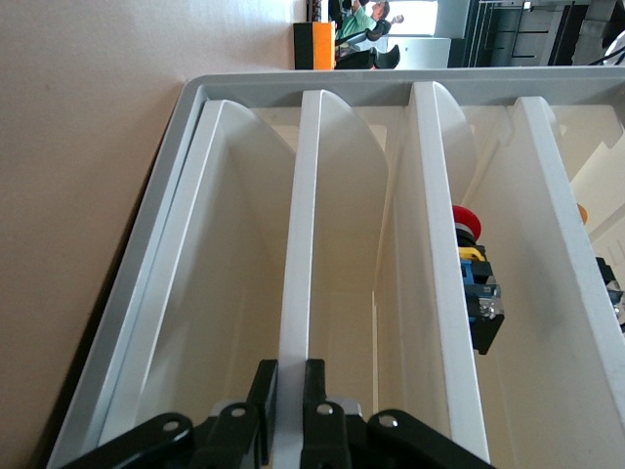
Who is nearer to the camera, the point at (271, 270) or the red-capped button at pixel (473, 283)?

the red-capped button at pixel (473, 283)

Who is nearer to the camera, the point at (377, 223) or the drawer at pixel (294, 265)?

the drawer at pixel (294, 265)

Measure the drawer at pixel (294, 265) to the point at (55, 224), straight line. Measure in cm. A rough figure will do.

10 centimeters

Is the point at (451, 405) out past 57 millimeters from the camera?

yep

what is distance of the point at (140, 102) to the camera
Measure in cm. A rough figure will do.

20 centimeters

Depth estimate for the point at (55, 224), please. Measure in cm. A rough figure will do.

14 centimeters

